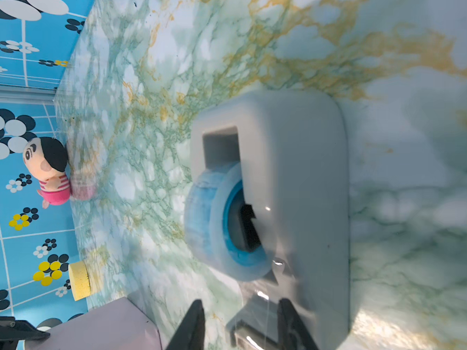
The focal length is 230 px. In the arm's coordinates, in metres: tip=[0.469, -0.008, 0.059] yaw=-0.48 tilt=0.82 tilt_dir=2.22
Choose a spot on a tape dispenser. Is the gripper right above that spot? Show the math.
Tape dispenser: pixel (295, 156)
Spot straight below the gripper: (264, 291)
Error right in the image ≈ 0.017 m
Error up in the image ≈ 0.060 m
Image right, in the arm's axes = (cos(yaw), sin(yaw)) = (cos(-0.48), sin(-0.48)) = (0.887, -0.462)
Image up, in the arm's axes = (-sin(yaw), cos(yaw)) = (0.462, 0.887)
Move = error right × image right + error up × image up = 0.017 × (0.887, -0.462) + 0.060 × (0.462, 0.887) = (0.043, 0.045) m
New position = tip + move = (0.469, -0.008) + (0.043, 0.045) = (0.512, 0.037) m
Length of the move = √(0.043² + 0.045²) = 0.062 m
Lined up (within 0.02 m)? 0.062 ≥ 0.02, so no
